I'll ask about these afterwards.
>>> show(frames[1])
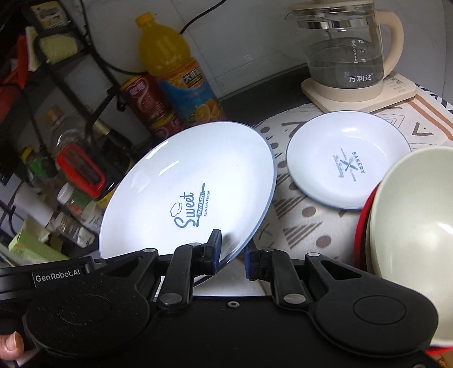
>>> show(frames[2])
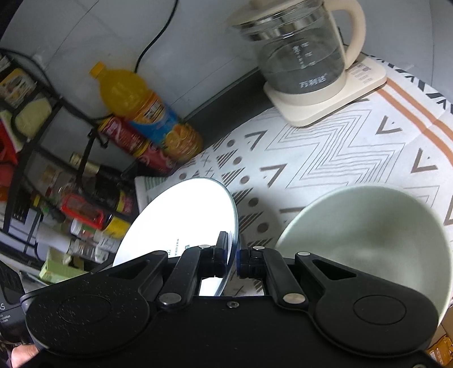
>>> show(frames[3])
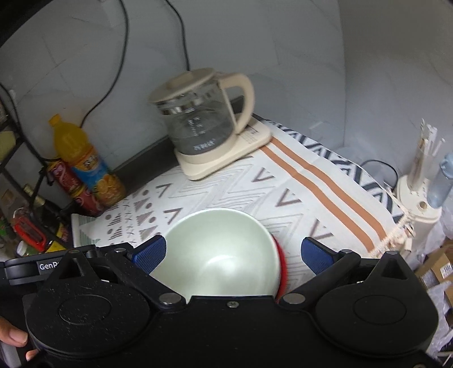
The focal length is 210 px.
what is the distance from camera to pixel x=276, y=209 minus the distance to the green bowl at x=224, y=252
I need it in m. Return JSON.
{"result_m": 0.072}
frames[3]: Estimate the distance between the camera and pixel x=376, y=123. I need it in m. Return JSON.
{"result_m": 0.792}
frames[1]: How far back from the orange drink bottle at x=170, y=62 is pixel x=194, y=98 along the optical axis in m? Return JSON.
{"result_m": 0.051}
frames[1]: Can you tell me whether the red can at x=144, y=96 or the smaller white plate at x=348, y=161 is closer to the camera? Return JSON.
{"result": "smaller white plate"}
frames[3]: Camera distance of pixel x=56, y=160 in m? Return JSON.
{"result_m": 0.385}
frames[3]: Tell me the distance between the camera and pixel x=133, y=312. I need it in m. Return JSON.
{"result_m": 0.046}
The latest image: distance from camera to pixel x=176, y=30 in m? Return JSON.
{"result_m": 0.413}
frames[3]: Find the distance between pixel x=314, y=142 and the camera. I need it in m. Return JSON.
{"result_m": 0.454}
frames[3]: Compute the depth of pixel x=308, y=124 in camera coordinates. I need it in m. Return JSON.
{"result_m": 0.849}
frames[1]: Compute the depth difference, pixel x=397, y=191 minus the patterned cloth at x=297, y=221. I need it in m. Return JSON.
{"result_m": -0.119}
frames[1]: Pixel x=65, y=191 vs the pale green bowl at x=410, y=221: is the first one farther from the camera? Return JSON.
{"result": true}
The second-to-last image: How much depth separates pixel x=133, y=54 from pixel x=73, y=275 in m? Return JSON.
{"result_m": 0.096}
